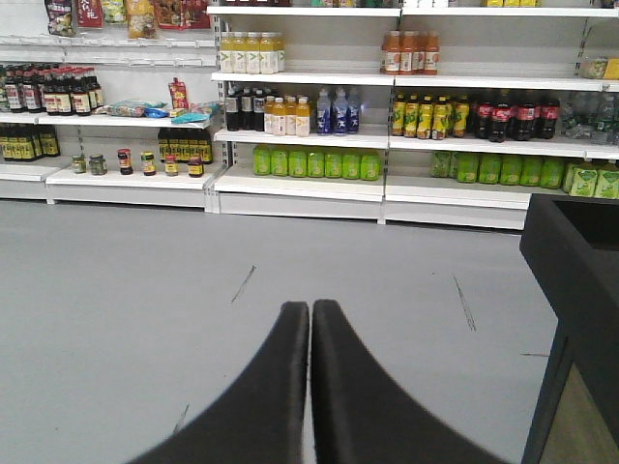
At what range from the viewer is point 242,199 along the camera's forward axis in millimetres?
2493

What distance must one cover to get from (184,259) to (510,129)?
5.418 ft

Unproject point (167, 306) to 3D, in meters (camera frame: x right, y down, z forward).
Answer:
(-0.505, 0.329, 1.758)

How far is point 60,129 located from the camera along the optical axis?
2.902 meters

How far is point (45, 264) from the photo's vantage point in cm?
204.4

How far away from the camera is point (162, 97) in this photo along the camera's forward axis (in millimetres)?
2769

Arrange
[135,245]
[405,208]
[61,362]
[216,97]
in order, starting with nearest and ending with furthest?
1. [61,362]
2. [135,245]
3. [405,208]
4. [216,97]

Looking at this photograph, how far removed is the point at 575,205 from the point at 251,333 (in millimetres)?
1143

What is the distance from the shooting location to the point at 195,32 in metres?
2.562

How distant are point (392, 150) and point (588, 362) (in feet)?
7.260

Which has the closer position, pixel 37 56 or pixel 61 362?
pixel 61 362

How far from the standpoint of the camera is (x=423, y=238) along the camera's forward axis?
228.5 centimetres

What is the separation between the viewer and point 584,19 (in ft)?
7.428

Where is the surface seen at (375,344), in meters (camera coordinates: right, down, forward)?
(0.227, 0.417, 1.565)

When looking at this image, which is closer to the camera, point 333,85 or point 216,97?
point 333,85

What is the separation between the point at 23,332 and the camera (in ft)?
5.318

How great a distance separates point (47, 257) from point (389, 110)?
1809mm

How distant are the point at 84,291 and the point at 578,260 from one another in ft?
5.740

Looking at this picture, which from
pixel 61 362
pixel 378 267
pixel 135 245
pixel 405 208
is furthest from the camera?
pixel 405 208

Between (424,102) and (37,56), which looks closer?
(424,102)

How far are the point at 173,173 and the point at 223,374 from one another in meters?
1.465

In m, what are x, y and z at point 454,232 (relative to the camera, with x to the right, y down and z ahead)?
(0.723, 0.076, 2.344)

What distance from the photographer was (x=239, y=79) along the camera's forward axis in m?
2.311
